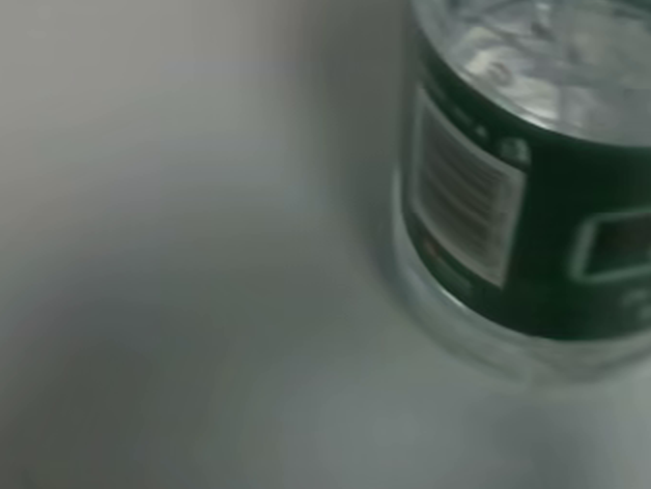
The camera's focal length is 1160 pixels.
Q1. Which one is farther, camera-wise: the surface at (196, 14) or the surface at (528, 431)?
A1. The farther one is the surface at (196, 14).

Q2. Identify the one closer to the camera: the surface at (14, 45) or the surface at (141, 333).
A2. The surface at (141, 333) sits closer.

Q3. Which of the surface at (209, 6) and the surface at (545, 176) is at the front, depth-wise?
A3. The surface at (545, 176).

Q4. Using depth, how far is the surface at (545, 176) from the surface at (528, 431)?
A4. Approximately 64 mm.

Q5. What's the camera's distance to the surface at (271, 171)?
A5. Roughly 237 mm.

